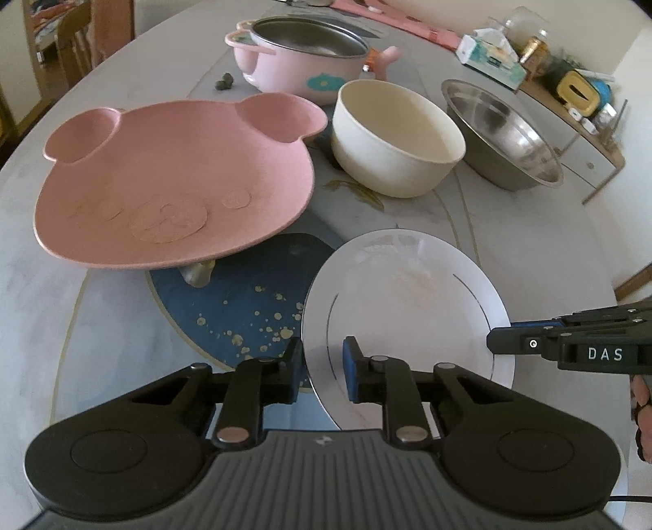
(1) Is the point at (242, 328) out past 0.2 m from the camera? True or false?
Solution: False.
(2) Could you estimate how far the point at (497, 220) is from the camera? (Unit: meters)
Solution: Approximately 0.273 m.
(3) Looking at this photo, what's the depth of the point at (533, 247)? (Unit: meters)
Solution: Approximately 0.273 m.
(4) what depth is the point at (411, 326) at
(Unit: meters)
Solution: Approximately 0.178 m.
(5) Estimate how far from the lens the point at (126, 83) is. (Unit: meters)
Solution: Approximately 0.252 m.
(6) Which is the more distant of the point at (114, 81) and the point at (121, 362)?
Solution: The point at (114, 81).
